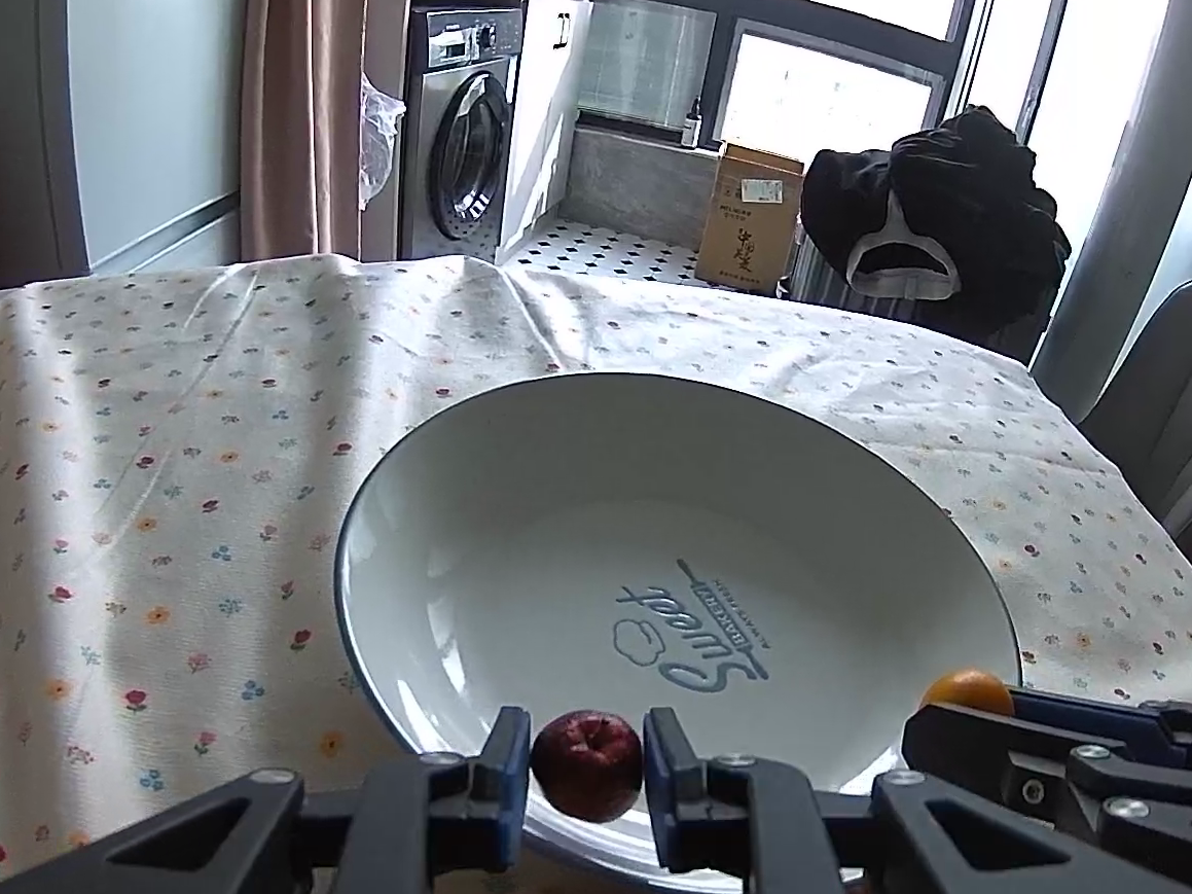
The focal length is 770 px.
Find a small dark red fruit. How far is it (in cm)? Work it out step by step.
Pixel: (586, 762)
Edge pixels: (586, 710), (586, 821)
Apparent span = 821 - 710 = 111 px
Actual span ~ 1.9 cm
Distance = focal length * actual span / apparent span = 770 * 1.9 / 111 = 13.2 cm
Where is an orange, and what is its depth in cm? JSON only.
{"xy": [969, 689], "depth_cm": 15.9}
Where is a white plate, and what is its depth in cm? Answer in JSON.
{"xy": [497, 515], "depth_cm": 25.1}
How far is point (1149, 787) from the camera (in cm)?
9.6
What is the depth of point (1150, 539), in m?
0.343
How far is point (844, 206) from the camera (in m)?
1.052
